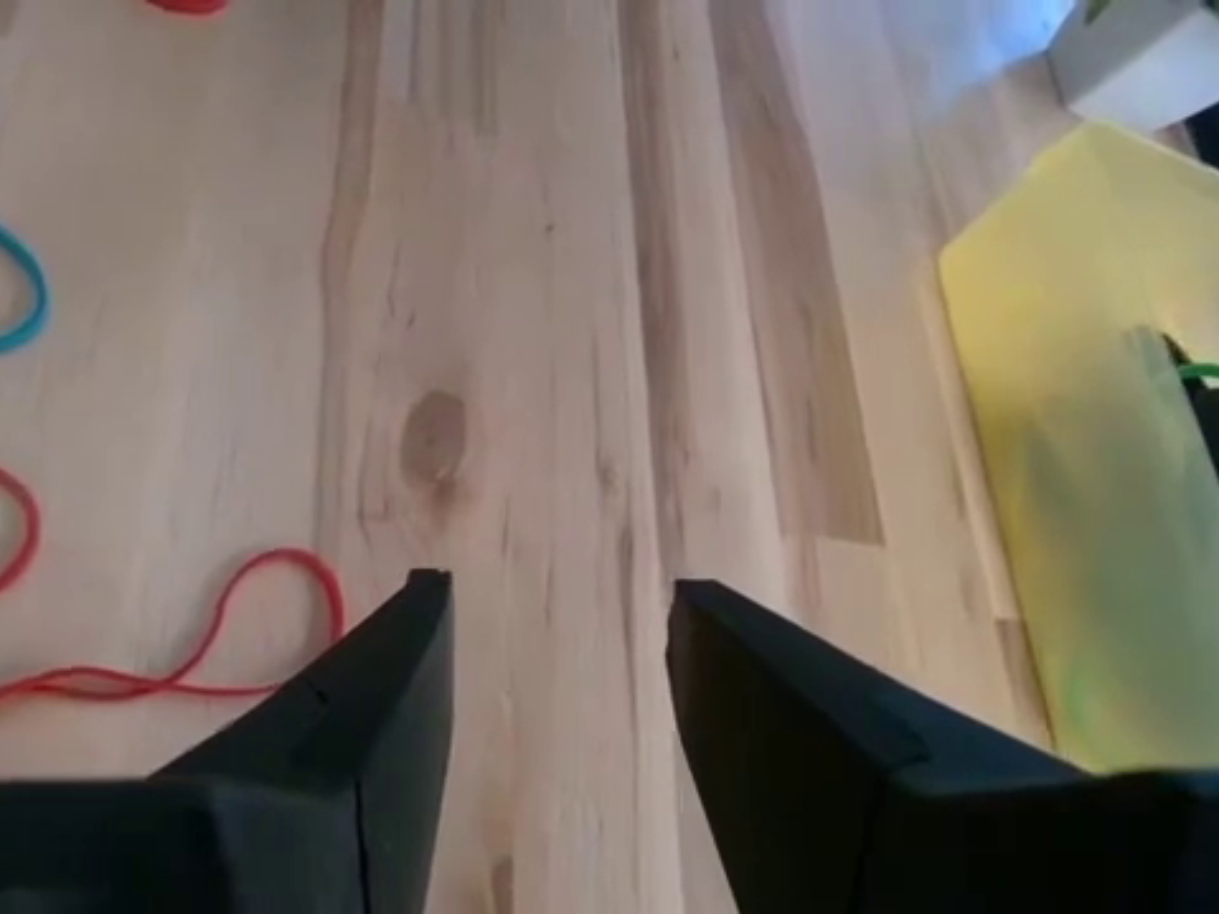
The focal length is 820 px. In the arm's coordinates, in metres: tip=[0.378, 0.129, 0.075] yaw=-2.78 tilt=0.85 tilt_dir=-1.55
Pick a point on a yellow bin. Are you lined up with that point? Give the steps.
Yellow bin: pixel (1174, 625)
Going straight down, the gripper lands at: (409, 693)
Error right in the image ≈ 0.213 m
Error up in the image ≈ 0.024 m
Image right, in the arm's axes = (cos(yaw), sin(yaw)) = (cos(-2.78), sin(-2.78)) = (-0.935, -0.354)
Image up, in the arm's axes = (-sin(yaw), cos(yaw)) = (0.354, -0.935)
Move = error right × image right + error up × image up = 0.213 × (-0.935, -0.354) + 0.024 × (0.354, -0.935) = (-0.191, -0.098) m
Goal = tip + move = (0.378, 0.129) + (-0.191, -0.098) = (0.187, 0.031) m
Distance to move = √((-0.191)² + (-0.098)²) = 0.215 m
Lined up (within 0.02 m)? 0.215 ≥ 0.02, so no
